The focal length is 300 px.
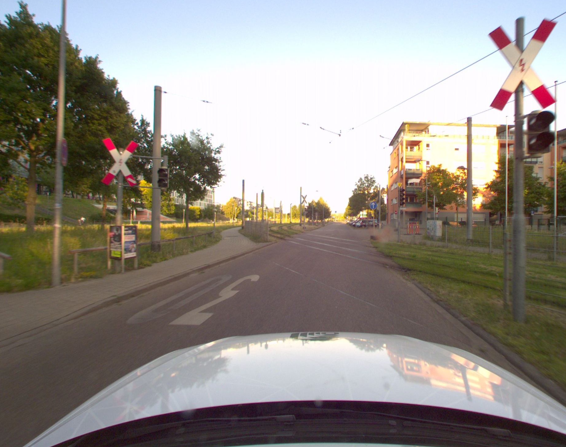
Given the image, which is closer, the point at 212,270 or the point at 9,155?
the point at 212,270

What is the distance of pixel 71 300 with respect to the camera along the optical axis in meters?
5.76

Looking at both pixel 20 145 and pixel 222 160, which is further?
pixel 222 160

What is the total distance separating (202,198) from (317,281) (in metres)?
29.2

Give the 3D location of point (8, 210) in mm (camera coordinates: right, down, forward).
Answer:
(-45942, -2280, 55173)

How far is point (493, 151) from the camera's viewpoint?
45.8 m

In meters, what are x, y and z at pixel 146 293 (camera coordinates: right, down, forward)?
(-2.86, 1.47, 6.69)

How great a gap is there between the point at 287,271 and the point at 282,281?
1.33 meters

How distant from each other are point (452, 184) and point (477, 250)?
502 inches

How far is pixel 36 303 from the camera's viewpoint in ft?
18.5

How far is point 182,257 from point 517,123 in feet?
34.9

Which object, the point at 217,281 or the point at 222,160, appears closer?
the point at 217,281

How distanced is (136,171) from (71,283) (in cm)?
2000

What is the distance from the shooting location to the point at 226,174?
33075mm

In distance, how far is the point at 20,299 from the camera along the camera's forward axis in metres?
5.85

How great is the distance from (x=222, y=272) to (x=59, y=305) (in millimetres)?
3969

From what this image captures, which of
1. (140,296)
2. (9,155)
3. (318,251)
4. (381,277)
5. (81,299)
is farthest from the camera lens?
(9,155)

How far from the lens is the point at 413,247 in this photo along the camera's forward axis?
15.4 m

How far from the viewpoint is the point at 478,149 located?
45.9m

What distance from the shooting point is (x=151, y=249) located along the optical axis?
523 inches

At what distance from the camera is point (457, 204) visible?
77.0 feet

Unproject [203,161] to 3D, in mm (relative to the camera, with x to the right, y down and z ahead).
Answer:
(-7926, -6281, 31310)

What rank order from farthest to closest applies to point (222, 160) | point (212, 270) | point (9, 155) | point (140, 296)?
point (222, 160) > point (9, 155) > point (212, 270) > point (140, 296)
